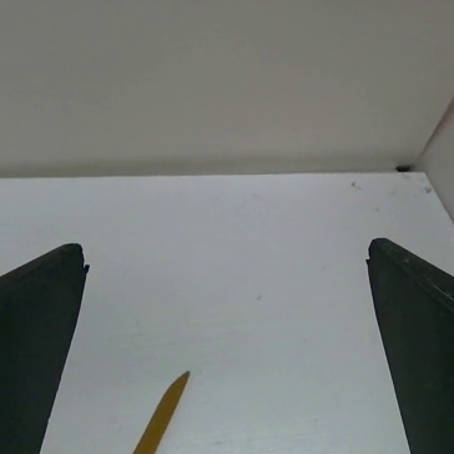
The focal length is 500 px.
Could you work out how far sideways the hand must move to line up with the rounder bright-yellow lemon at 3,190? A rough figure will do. I can't tell, because I don't see any rounder bright-yellow lemon.
Tell me how much farther the gripper must advance to line up with the knife. A rough figure will do. 18mm more.
